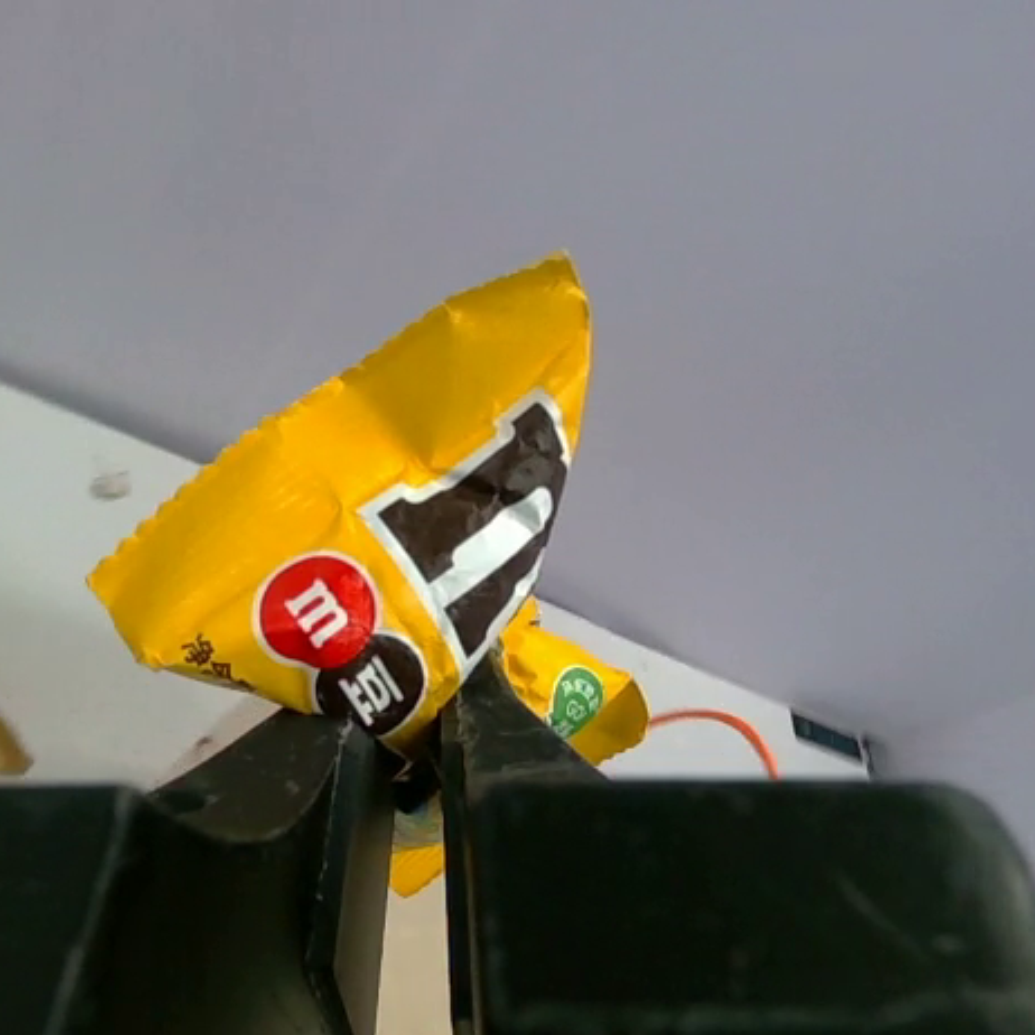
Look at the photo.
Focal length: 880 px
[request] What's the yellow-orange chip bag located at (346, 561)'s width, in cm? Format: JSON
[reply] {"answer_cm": 4.1}
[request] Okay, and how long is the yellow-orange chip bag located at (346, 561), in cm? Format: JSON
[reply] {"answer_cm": 6.6}
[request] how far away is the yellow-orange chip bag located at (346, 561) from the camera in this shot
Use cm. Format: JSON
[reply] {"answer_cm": 10.5}
